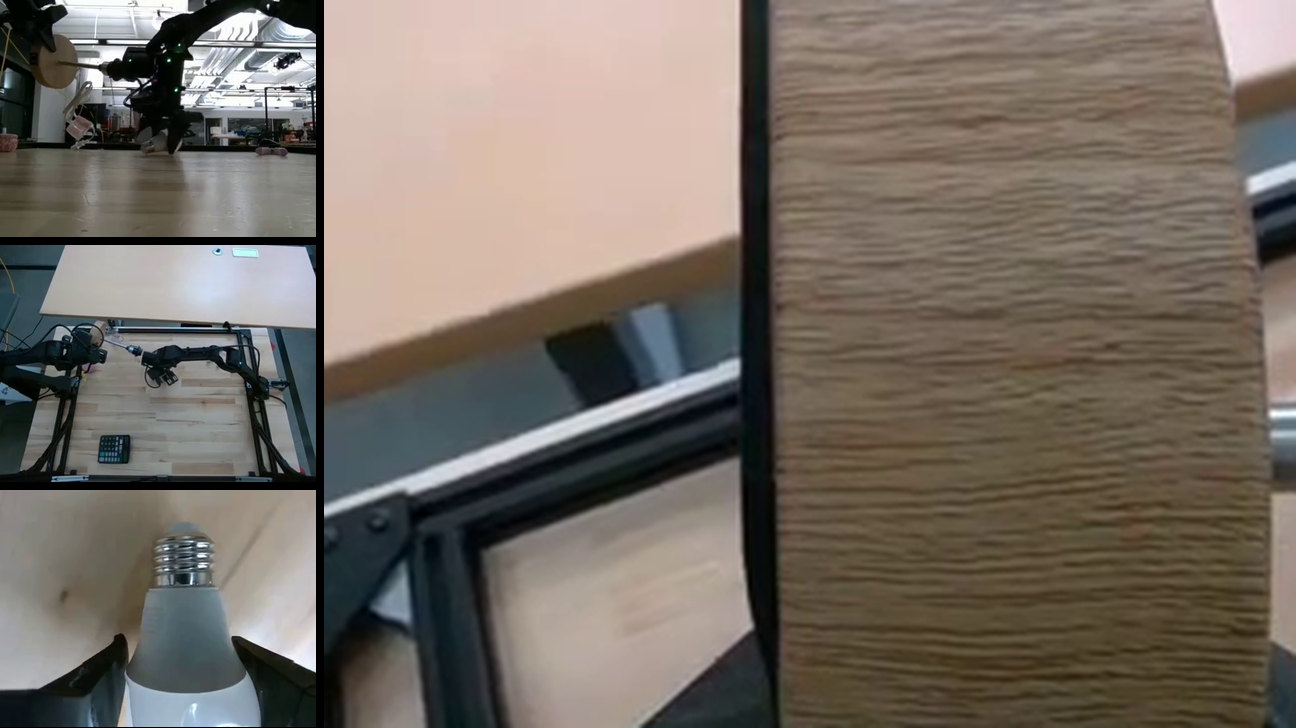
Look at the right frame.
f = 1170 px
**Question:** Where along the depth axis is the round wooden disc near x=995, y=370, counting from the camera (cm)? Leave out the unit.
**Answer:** 8.0

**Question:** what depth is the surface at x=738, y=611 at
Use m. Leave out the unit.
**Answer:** 0.395

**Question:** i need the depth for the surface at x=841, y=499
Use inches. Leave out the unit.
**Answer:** 3.1

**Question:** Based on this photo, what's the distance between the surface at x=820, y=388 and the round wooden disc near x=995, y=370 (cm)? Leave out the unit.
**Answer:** 1.2

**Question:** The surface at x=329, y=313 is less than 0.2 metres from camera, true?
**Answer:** no

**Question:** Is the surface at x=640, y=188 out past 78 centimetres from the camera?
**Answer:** no

